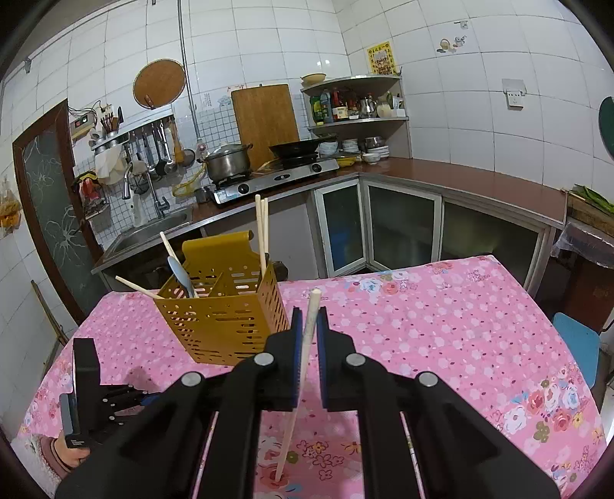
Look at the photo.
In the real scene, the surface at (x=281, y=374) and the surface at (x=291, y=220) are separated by 1.22 m, point to point.
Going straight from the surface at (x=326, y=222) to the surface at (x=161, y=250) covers 0.89 m.
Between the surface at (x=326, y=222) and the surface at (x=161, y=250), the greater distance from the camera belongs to the surface at (x=326, y=222).
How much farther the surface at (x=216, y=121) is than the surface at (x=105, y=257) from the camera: 0.46 m.
